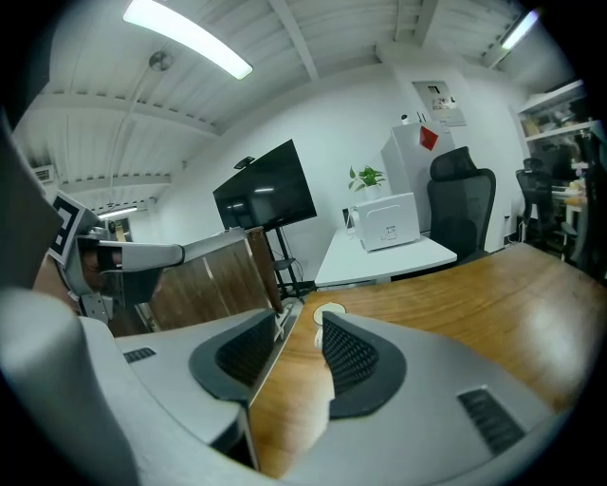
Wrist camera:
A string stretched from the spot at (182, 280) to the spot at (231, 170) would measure 1.9 m.
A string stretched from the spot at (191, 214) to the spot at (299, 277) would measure 2.4 m.
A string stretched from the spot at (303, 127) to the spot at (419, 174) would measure 1.4 m.
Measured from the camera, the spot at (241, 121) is 1.7 m away.
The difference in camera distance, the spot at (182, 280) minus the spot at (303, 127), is -0.9 m.
